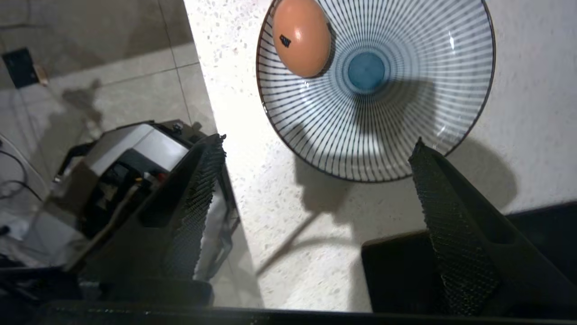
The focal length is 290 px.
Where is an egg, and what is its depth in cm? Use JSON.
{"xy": [301, 34], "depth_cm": 20.1}
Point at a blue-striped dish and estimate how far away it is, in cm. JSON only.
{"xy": [399, 89], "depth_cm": 24.3}
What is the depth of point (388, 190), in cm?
26.6
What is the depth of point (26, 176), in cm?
114.7
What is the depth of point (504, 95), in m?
0.247
